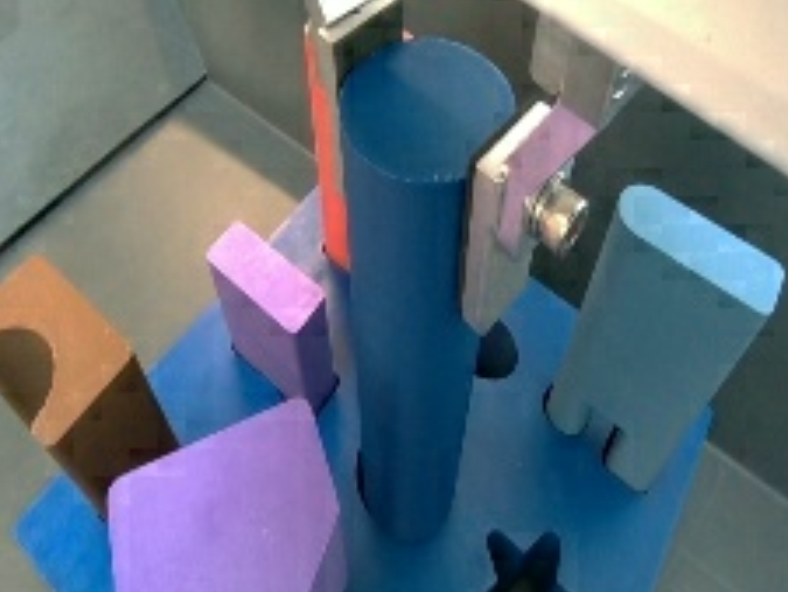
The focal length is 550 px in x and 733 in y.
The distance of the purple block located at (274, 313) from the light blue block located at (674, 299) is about 5.8 inches.
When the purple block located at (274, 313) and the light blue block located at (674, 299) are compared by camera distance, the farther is the purple block.
